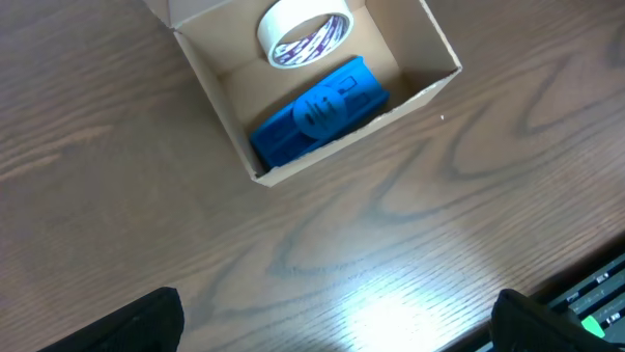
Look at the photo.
Answer right or left: which side of the gripper is the box near column 397, row 37 on in the image? -> Right
Camera directions only: what left/right, up/down and forward/back move takes the tape roll near column 297, row 53 to the box near column 397, row 37? In centimeters, please. -> Right by 10.0 cm, up by 1.9 cm, forward by 0.7 cm
